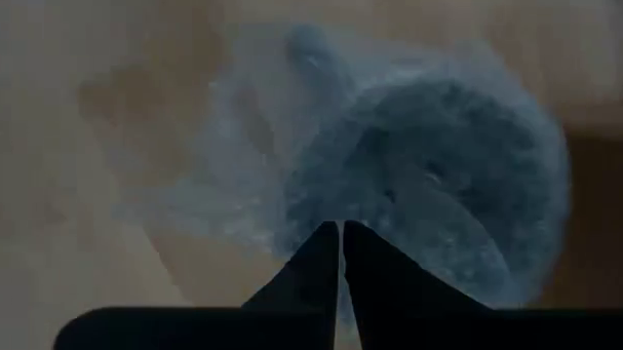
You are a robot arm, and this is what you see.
Q1. The surface at (36,183) is how far from the camera? Report lengths in inches. Tell me briefly.
A1. Close to 7.4 in.

Q2. The surface at (126,10): more than 20 in from the lens or not? (yes/no)
A2. no

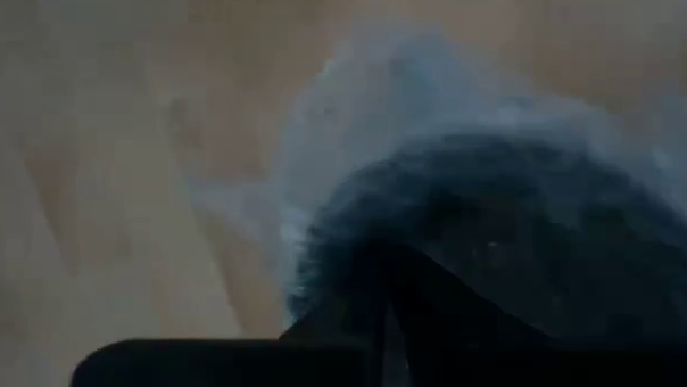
Q3. The surface at (321,113) is how far from the camera? Report lengths in inches. Tell me briefly.
A3. Close to 6.3 in.

Q4. The surface at (427,41): more than 10 in from the lens or not? (yes/no)
A4. no

